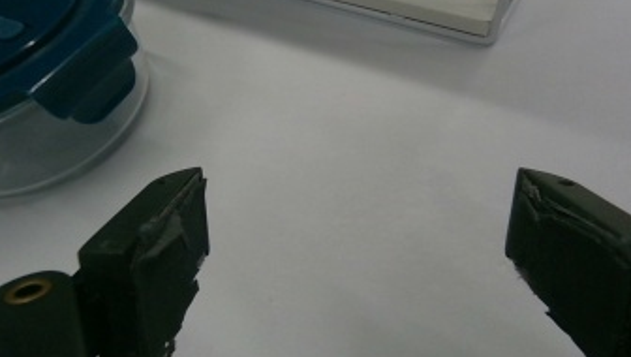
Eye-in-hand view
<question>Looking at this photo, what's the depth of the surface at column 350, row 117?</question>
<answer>21.5 cm</answer>
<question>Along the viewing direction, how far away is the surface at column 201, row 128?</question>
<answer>22.3 cm</answer>
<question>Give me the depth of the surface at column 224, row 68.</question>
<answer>24.9 cm</answer>
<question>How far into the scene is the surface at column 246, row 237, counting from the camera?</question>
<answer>18.4 cm</answer>
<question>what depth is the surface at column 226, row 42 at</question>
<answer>26.3 cm</answer>
